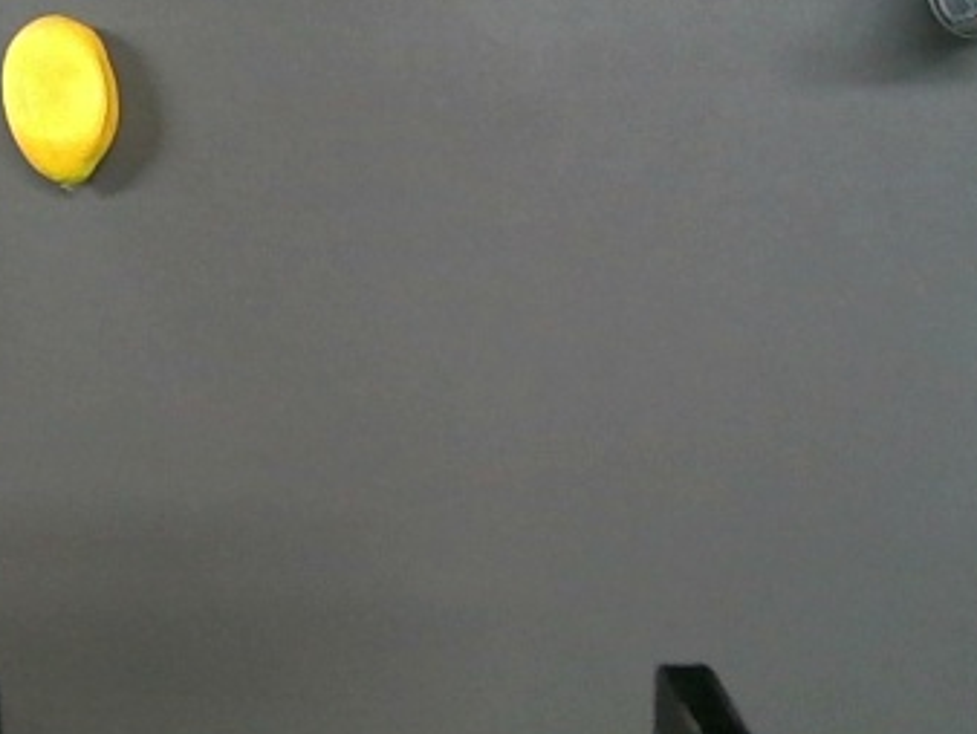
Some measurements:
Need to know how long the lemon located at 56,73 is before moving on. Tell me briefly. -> 8.4 cm or so.
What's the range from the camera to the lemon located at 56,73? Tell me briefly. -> Its depth is about 55.7 cm.
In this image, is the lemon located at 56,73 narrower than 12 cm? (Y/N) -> Y
